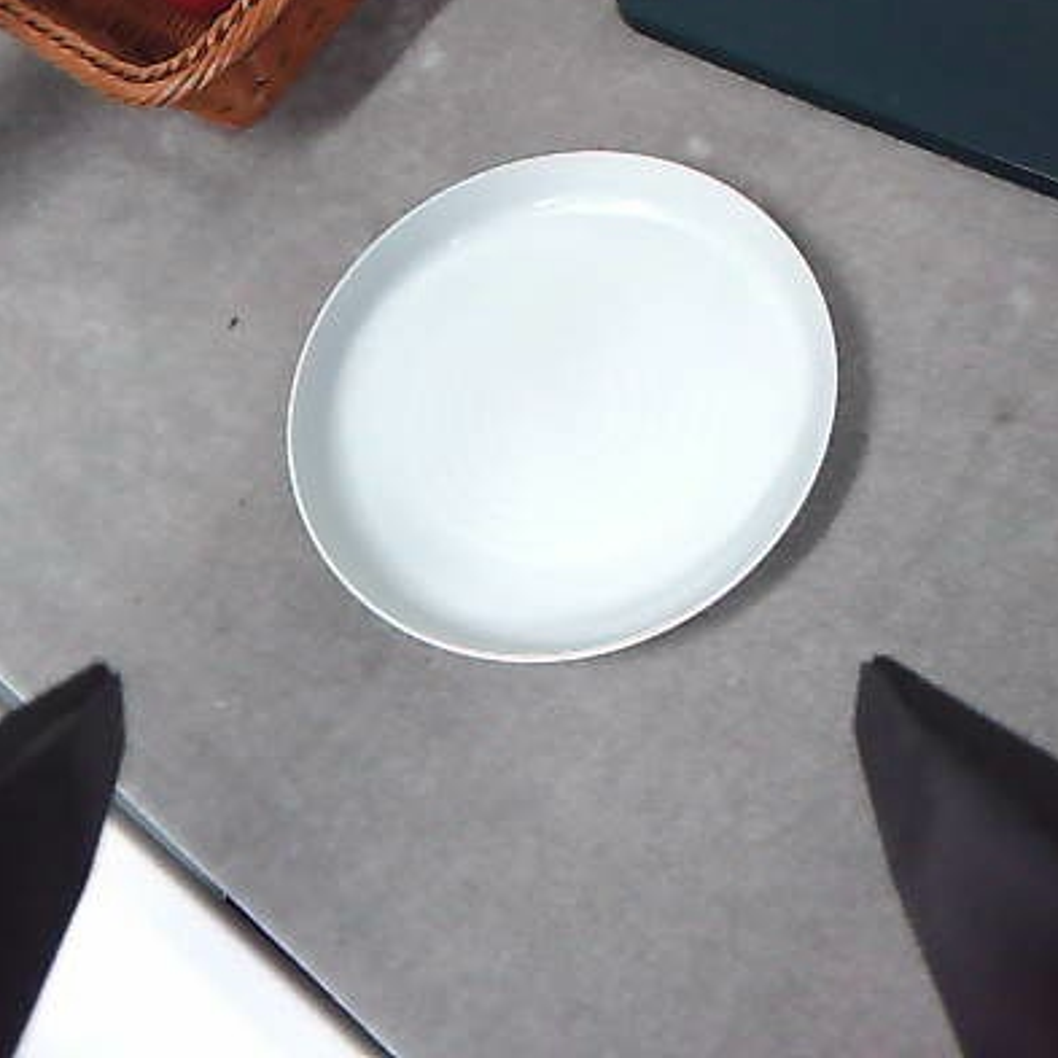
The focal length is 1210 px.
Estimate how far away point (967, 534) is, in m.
0.36
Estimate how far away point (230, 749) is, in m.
0.40
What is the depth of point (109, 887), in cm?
39.2
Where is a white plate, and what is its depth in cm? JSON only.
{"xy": [563, 405], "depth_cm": 41.3}
